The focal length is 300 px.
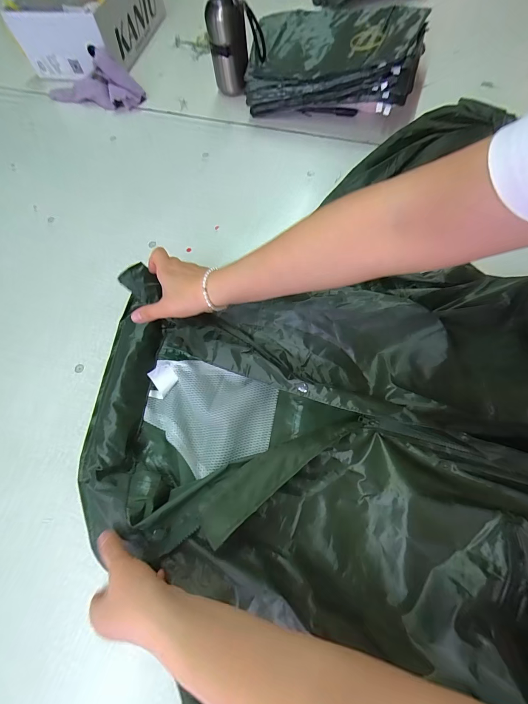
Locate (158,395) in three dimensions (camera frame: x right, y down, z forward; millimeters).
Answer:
(-148, 60, 418)

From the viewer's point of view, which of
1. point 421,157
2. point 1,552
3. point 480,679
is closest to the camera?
point 480,679

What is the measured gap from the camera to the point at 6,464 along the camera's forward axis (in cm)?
40.4

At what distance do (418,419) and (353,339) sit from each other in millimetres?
122

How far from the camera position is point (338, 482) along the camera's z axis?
0.360 m

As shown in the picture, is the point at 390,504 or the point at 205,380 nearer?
the point at 390,504

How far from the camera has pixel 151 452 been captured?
39.4 cm

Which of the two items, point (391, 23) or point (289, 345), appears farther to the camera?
point (391, 23)

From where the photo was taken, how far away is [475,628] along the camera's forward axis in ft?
0.955

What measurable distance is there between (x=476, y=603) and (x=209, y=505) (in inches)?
11.22

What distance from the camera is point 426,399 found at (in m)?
0.355

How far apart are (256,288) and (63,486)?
355 millimetres

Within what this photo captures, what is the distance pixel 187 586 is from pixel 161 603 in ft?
0.246

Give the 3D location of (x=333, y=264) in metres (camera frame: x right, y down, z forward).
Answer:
(0.066, -0.083, 0.284)

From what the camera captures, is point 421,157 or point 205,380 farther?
point 421,157

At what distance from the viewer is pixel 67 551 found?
360 millimetres

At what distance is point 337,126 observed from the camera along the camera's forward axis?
0.602 m

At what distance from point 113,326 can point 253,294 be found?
0.865ft

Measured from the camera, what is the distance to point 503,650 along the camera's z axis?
28.0cm

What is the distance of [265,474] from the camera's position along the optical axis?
0.341 metres

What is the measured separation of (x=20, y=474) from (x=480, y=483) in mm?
571

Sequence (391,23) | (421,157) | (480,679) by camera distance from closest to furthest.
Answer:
(480,679), (421,157), (391,23)

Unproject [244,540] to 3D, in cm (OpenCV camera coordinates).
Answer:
(-2.2, 21.3, 33.7)
